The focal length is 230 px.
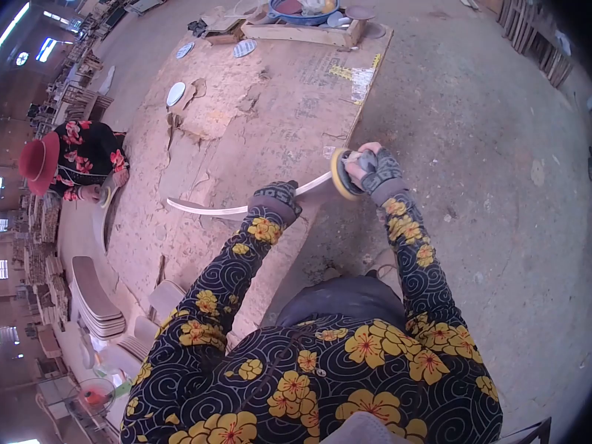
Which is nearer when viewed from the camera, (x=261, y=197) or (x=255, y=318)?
(x=261, y=197)

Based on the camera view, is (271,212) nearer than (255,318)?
Yes

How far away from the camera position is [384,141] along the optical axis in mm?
1332

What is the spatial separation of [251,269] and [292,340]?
0.17 metres

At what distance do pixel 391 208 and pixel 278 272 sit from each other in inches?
16.03

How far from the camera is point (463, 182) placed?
3.819ft

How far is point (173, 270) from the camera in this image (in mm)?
782

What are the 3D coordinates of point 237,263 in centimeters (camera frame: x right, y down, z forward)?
(-10.4, 7.5, 39.6)

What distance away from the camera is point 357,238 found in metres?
1.38

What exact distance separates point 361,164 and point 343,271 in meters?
1.06

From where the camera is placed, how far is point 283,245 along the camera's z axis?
667 mm

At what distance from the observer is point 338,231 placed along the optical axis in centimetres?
141.2

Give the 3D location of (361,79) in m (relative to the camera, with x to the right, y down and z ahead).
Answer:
(0.222, -0.470, 0.622)

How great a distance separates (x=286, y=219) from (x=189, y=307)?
0.25 m

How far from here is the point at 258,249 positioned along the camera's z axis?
0.43 metres

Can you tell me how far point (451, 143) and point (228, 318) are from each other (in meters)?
1.60

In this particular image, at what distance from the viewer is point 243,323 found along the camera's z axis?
0.69 m

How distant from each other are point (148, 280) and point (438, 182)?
5.550ft

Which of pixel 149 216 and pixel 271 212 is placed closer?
pixel 271 212

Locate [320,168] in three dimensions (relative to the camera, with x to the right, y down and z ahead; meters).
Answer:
(0.073, -0.155, 0.648)

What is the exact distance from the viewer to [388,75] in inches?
51.87

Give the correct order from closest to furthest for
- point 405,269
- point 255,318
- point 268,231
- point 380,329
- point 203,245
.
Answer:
point 380,329
point 405,269
point 268,231
point 255,318
point 203,245

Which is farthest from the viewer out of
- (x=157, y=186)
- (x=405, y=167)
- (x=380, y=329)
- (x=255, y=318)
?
(x=405, y=167)
